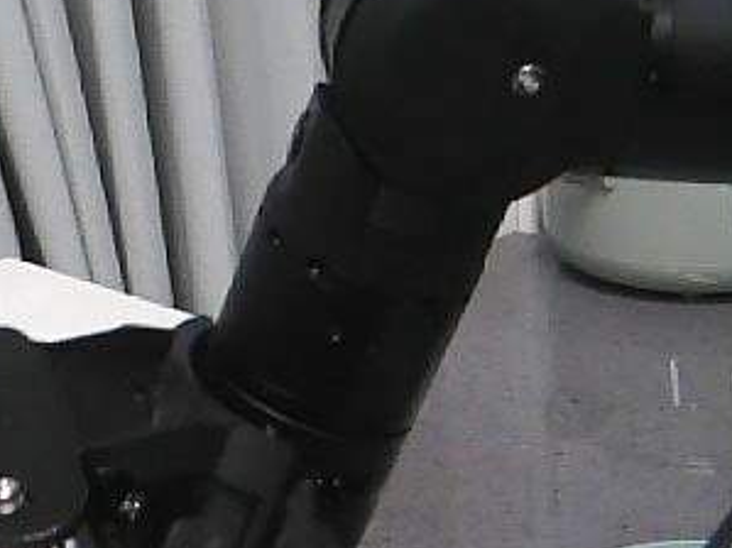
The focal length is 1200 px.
Checking pixel (28,157) against pixel (725,67), the one with less depth is pixel (725,67).
Of pixel (640,546) and pixel (375,392), the camera is farther from pixel (640,546).
The segment joining pixel (471,74) and pixel (725,67) has a length of 51 millimeters.
Along the camera's viewing axis, pixel (165,174) is 914 millimeters out.
The z-distance from the camera to pixel (471,74) is 242 millimeters.
